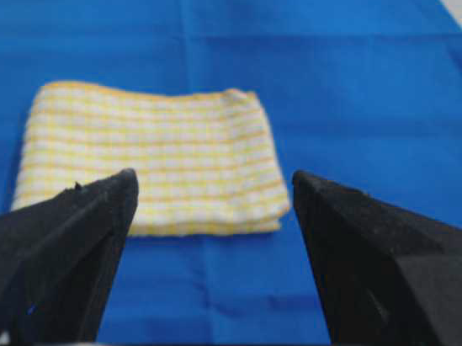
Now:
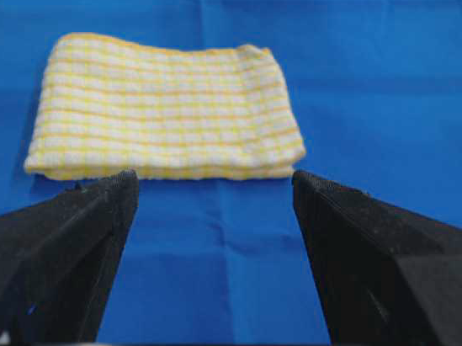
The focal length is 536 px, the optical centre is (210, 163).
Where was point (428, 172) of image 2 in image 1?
hidden
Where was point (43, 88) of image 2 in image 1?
[25, 142]
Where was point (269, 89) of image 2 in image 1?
[254, 138]
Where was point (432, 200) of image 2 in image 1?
hidden
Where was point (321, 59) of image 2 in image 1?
[306, 101]
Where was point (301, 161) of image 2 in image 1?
[287, 213]
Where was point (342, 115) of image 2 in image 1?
[328, 162]
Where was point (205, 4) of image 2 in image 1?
[191, 43]
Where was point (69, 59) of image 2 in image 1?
[51, 109]
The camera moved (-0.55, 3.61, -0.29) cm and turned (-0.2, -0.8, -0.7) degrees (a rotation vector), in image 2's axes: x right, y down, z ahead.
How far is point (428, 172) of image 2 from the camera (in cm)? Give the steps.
Same point in image 1: hidden, so can't triangulate
Estimated depth ~ 38.3 cm
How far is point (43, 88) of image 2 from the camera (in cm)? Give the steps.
Same point in image 1: (25, 142)
Lens distortion: small
With the camera's turn undone = (25, 142) rotated by (0.2, 0.8, 0.7) degrees = (34, 138)
Parallax in y = 138 - 88 = 50 px
Pixels from centre = 138 - 163 = -25 px
Depth = (focal length * move down - pixels from centre * move ahead) / parallax = (536 * 3.61 - (-25) * (-0.29)) / 50 = (1934.96 - 7.25) / 50 = 1927.71 / 50 = 38.6 cm
